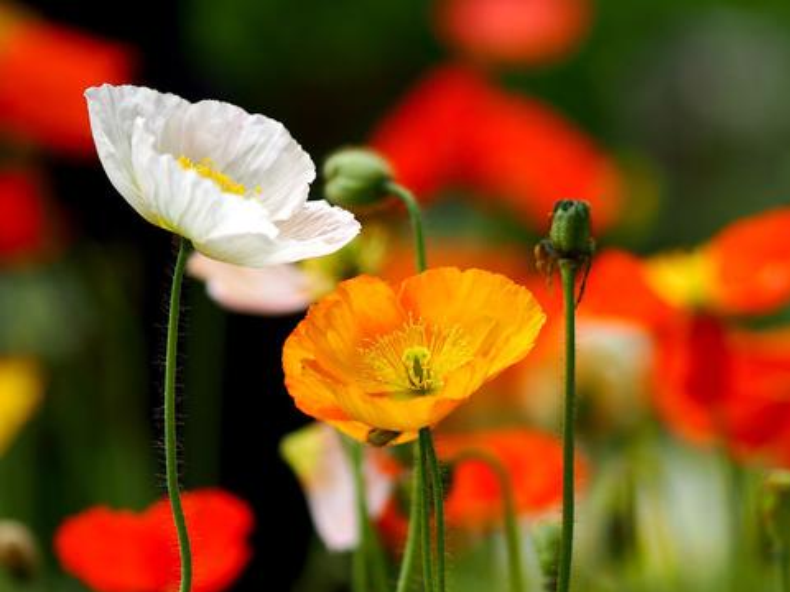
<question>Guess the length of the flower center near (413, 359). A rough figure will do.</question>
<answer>Roughly 3 centimeters</answer>
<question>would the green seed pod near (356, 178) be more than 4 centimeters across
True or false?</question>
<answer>False</answer>
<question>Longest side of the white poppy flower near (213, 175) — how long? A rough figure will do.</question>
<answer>Roughly 8 centimeters</answer>
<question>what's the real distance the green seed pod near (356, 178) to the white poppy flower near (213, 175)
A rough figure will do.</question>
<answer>Roughly 7 centimeters</answer>
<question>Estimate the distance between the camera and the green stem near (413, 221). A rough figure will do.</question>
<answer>Roughly 78 centimeters</answer>
